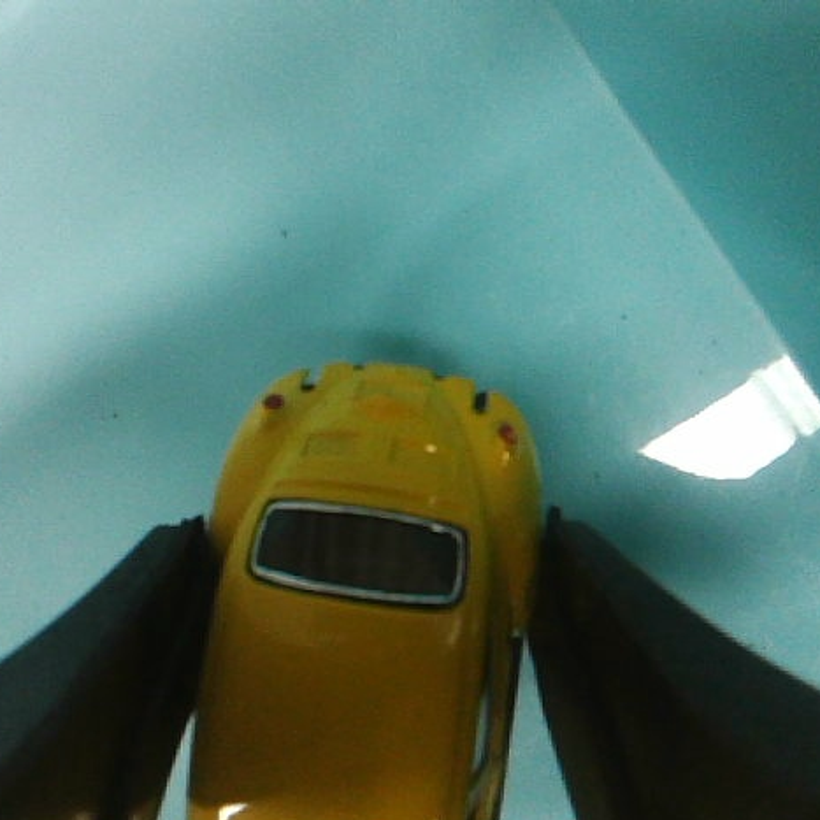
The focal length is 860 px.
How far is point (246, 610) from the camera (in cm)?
9.9
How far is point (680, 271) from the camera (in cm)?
14.9
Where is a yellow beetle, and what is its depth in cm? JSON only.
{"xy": [376, 517], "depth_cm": 10.3}
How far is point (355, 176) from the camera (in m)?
0.156
